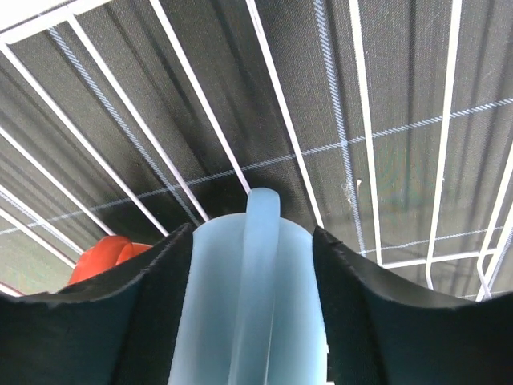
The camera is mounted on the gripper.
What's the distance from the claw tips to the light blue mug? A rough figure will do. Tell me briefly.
The gap is 0.04 m.

